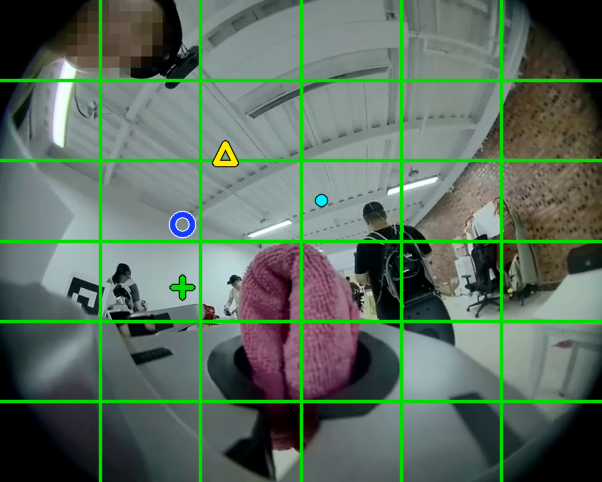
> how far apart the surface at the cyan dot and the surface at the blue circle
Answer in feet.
Roughly 10.3 feet.
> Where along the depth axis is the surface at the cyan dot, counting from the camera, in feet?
Depth: 10.5 feet.
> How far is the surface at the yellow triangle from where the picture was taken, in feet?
5.3 feet, roughly.
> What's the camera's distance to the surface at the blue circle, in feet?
About 7.9 feet from the camera.
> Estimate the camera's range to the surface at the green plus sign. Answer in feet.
Depth: 6.9 feet.
